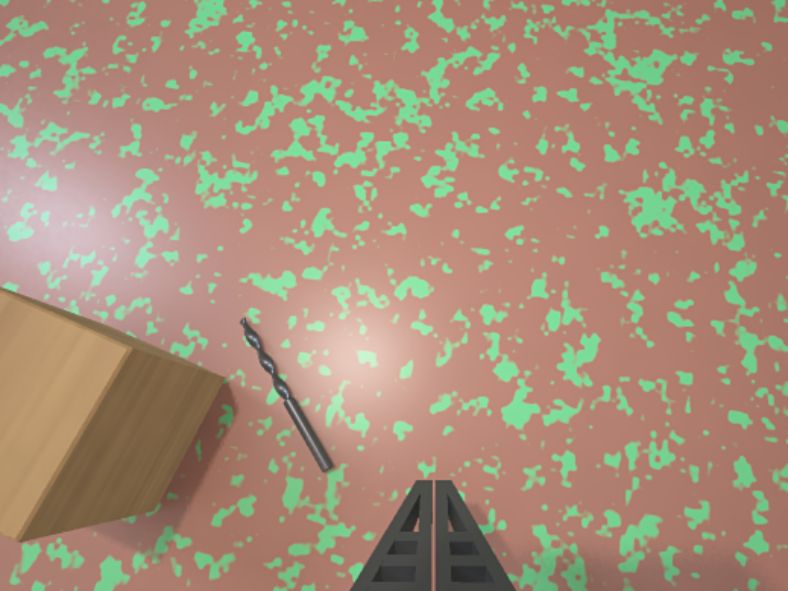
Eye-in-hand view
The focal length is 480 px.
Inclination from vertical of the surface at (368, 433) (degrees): 90
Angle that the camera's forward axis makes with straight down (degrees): 18
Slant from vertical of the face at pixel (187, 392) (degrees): 0
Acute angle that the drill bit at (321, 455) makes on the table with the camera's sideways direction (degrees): 58
